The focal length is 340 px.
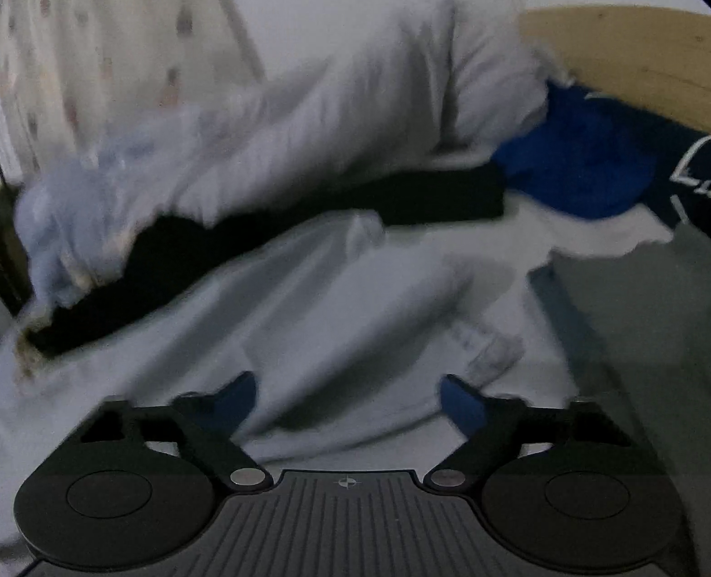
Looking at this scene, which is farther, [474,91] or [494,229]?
[474,91]

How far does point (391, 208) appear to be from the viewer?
52.8 centimetres

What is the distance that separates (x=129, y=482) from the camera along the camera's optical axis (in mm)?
47

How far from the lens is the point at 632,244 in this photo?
354 millimetres

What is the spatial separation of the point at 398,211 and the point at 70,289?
2.510 ft

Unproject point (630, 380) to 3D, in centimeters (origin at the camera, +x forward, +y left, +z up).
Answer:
(17.0, -18.5, -5.9)

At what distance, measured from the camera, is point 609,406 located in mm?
171

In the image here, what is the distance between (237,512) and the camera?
46 millimetres

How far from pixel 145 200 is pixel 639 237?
83.7 centimetres

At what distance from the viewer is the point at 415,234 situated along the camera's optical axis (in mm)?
466

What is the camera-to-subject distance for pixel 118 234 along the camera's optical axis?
0.554 metres

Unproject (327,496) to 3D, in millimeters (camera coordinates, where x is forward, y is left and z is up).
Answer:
(52, 5, -36)

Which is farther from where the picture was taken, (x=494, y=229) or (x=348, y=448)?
(x=494, y=229)

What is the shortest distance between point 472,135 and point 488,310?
0.501 metres

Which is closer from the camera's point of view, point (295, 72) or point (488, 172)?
point (488, 172)

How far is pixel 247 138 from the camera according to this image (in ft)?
2.030

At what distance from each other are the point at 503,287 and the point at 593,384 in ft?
0.533
